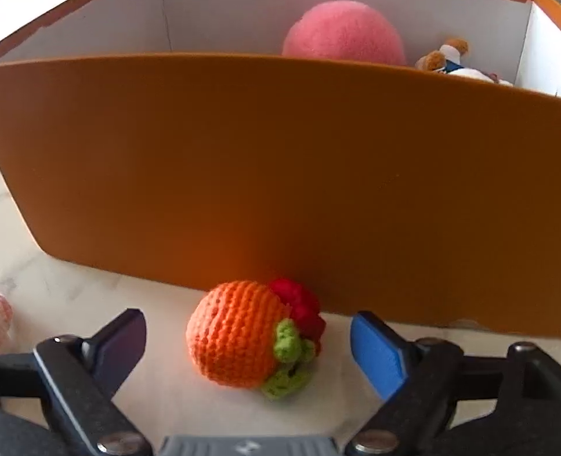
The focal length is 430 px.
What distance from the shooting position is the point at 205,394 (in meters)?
0.17

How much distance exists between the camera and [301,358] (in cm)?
15.8

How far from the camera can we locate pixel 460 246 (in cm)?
15.2

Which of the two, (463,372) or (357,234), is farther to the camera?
(357,234)

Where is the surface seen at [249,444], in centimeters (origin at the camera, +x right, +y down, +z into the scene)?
(-0.4, 3.2, 5.8)

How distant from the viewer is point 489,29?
27.4 cm

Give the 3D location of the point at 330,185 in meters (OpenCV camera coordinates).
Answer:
(0.017, -0.014, 0.145)

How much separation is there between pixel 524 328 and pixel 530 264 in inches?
1.85

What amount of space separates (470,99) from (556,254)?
0.08 metres

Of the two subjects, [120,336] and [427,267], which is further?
[427,267]

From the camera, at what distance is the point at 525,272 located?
6.06 inches

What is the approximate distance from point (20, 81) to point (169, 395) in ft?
0.46

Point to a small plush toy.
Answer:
(448, 56)

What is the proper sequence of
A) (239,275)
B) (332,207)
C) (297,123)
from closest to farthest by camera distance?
(297,123) < (332,207) < (239,275)

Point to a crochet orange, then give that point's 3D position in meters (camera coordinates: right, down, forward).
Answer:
(251, 334), at (-0.010, 0.037, 0.147)

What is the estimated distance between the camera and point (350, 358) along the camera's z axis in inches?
7.12

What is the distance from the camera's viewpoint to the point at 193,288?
0.674ft

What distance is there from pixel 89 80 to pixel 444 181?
0.12 meters

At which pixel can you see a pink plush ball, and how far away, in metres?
(341,36), 0.250 metres

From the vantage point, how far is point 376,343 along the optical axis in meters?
0.11
